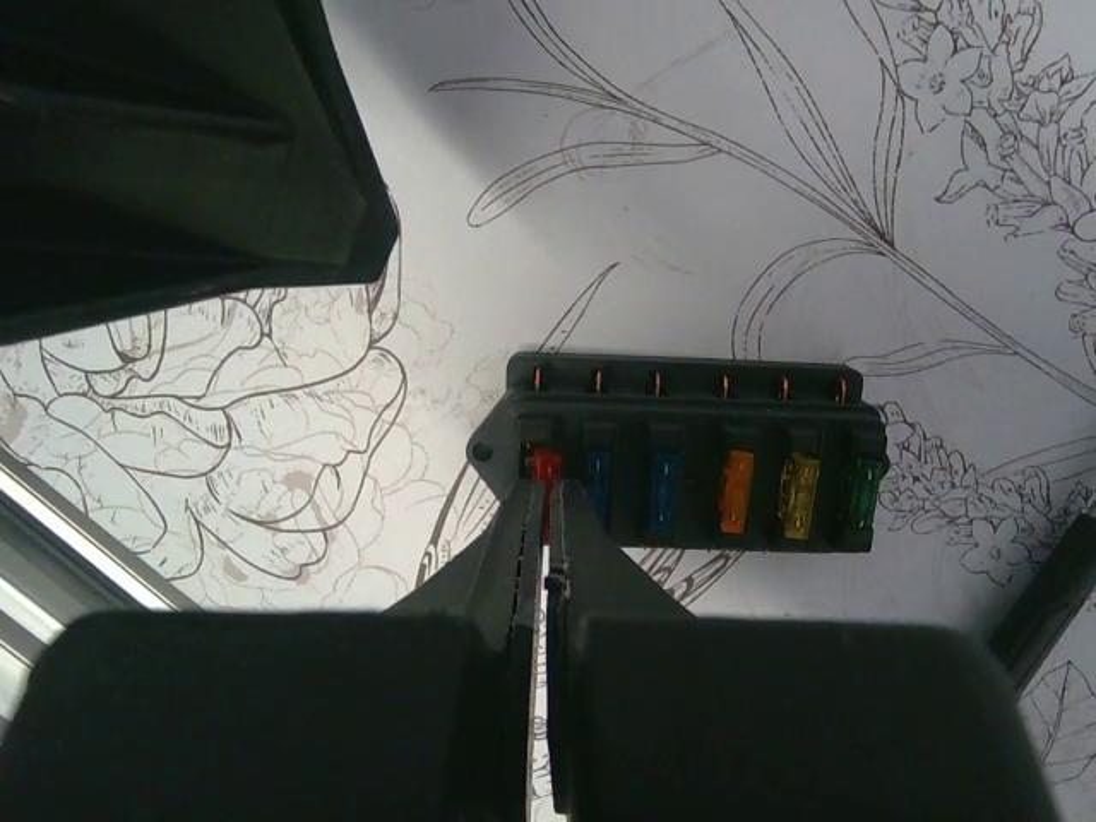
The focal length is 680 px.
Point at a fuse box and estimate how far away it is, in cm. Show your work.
Position in the image: (690, 452)
Endpoints: (470, 444), (886, 460)
Size in the image = √((886 - 470)² + (460 - 444)²) = 416 px
True size ≈ 10.2 cm
Distance = focal length · true size / size in the image = 680 · 10.2 / 416 = 16.7 cm
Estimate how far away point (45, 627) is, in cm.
20.1
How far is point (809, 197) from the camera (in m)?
0.17
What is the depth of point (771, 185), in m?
0.17
